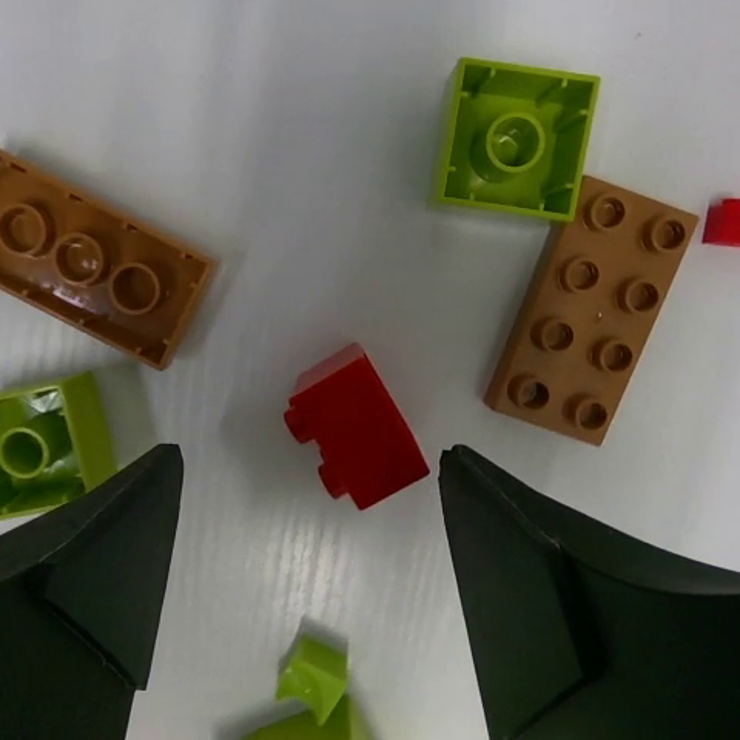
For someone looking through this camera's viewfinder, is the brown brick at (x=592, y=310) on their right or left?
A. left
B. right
B. right

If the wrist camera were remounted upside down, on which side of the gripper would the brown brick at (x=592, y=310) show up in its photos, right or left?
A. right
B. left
B. left

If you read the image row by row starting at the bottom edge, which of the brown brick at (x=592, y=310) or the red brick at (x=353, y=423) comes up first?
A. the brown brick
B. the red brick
B. the red brick

